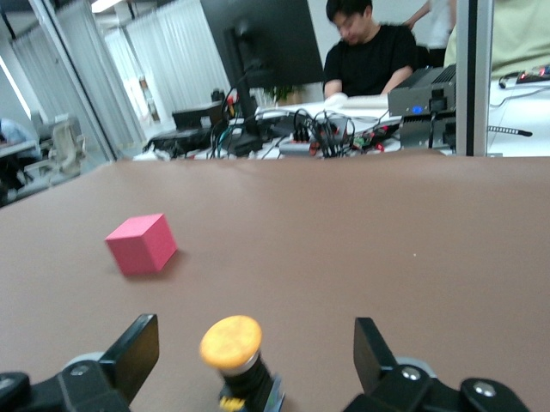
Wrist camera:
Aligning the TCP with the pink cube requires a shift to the left.
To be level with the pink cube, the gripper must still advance 26.1 centimeters.
